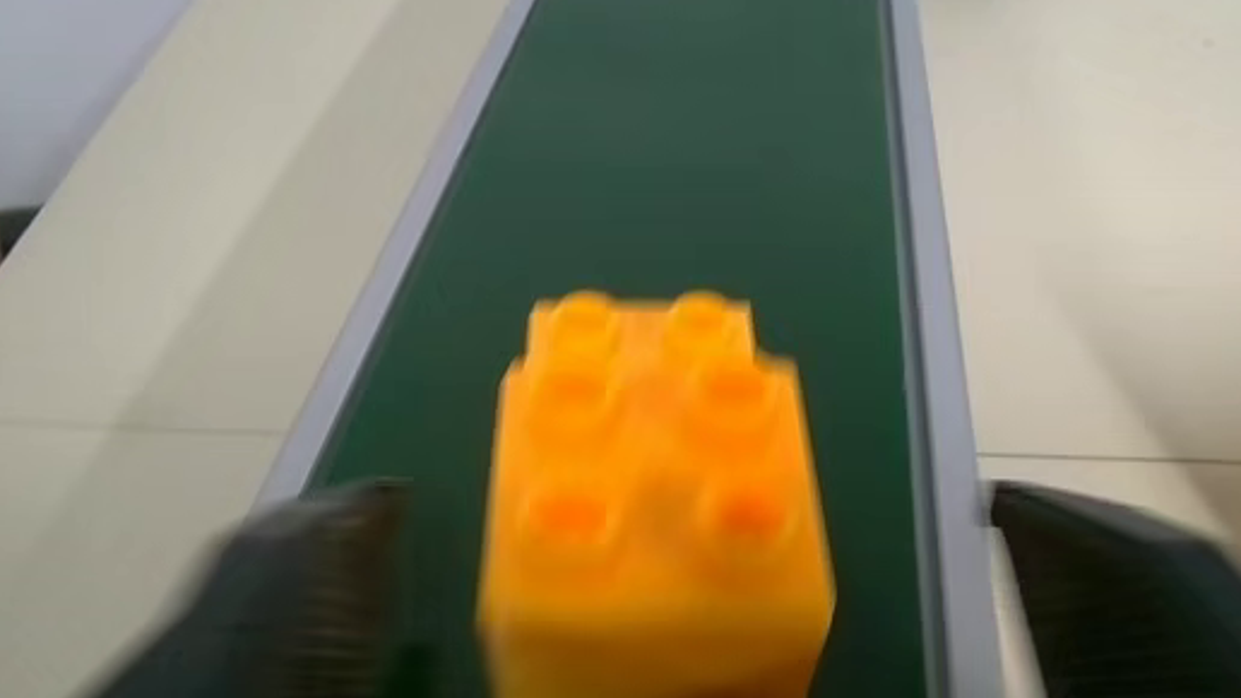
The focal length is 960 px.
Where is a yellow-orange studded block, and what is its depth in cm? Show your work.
Location: (657, 562)
Edge pixels: (484, 528), (823, 528)
Span in pixels = 823 - 484 = 339 px
Real span: about 3.1 cm
Distance = focal length * real span / span in pixels = 960 * 3.1 / 339 = 8.8 cm
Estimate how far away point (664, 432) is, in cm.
9.6
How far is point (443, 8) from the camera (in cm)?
37.4
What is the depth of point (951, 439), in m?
0.125
